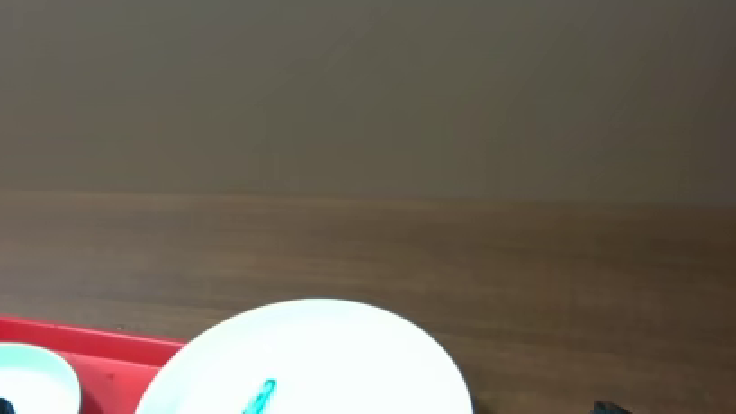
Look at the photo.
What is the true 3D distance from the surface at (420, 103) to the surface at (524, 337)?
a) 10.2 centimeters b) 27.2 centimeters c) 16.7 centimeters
b) 27.2 centimeters
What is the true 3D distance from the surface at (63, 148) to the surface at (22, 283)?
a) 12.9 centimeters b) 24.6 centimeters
b) 24.6 centimeters
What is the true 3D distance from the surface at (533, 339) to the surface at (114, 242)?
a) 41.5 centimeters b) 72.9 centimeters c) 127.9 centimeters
a) 41.5 centimeters
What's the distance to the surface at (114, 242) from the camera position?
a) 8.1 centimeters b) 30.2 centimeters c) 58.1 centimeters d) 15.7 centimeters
c) 58.1 centimeters
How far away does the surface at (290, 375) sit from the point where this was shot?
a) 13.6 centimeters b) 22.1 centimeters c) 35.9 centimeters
c) 35.9 centimeters
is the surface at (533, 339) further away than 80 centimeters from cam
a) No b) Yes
a) No
